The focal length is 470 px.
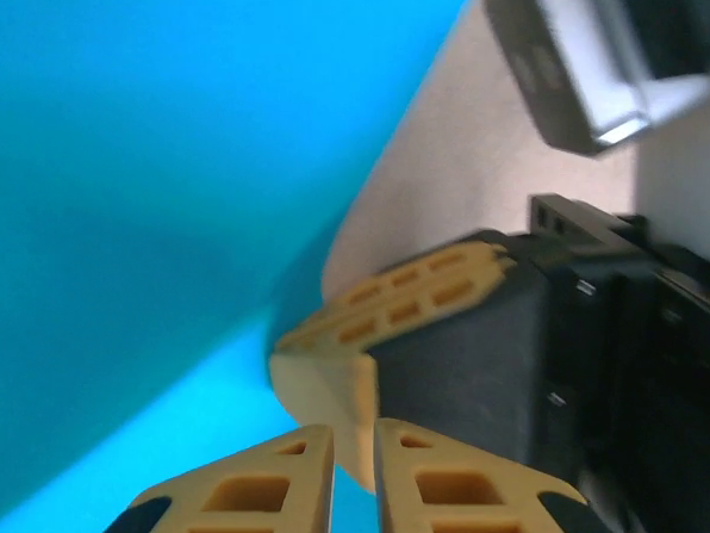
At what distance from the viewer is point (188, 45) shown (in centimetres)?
9.5

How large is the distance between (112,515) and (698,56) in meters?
0.15

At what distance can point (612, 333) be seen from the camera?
9.4cm

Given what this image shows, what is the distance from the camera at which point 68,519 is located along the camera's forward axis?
0.10 meters

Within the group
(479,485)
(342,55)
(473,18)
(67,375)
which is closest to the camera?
(479,485)

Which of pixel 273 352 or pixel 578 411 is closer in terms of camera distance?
pixel 578 411

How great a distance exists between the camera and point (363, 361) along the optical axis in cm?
9.5

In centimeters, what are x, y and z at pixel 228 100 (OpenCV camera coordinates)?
(-2.8, -3.7, 10.3)

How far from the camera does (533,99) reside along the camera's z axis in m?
0.11

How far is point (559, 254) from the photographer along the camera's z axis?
100mm

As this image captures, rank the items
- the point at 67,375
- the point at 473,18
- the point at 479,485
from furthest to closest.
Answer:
the point at 473,18, the point at 67,375, the point at 479,485

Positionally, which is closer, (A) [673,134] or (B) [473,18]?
(A) [673,134]

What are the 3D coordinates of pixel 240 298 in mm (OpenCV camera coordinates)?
(-29, 8, 116)

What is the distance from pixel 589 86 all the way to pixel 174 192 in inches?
3.37

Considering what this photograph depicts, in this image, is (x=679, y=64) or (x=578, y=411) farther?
(x=578, y=411)

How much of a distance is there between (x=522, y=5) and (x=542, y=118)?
29mm

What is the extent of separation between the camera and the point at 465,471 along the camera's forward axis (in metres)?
0.07

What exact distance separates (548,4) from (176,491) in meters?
0.10

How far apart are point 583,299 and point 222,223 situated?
8.0cm

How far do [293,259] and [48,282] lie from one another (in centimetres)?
5.7

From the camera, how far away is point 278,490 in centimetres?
7.1

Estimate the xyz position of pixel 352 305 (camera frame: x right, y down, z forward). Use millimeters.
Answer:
(-1, 11, 126)

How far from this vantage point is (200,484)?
67 millimetres
